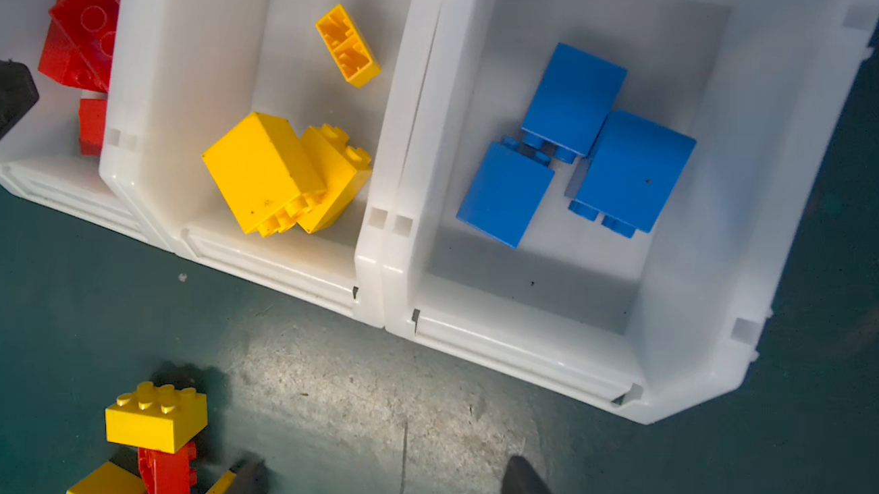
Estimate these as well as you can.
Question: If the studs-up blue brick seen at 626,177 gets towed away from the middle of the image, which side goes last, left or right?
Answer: left

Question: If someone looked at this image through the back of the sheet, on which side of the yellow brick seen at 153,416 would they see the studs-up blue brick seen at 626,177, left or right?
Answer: left

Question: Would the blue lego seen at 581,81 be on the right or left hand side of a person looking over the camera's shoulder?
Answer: right

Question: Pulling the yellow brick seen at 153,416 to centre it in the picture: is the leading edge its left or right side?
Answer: right

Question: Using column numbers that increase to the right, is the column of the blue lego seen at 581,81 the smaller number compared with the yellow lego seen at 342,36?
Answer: no

